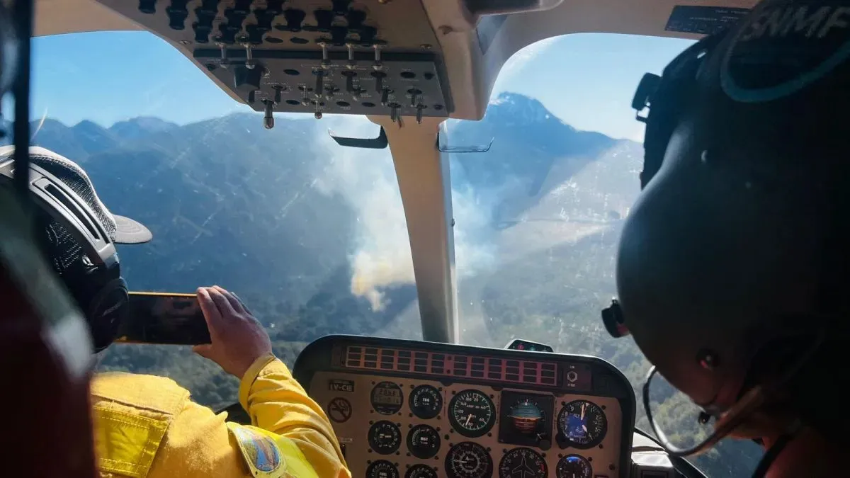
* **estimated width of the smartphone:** 68 millimeters
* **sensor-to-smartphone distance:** 1119 millimeters
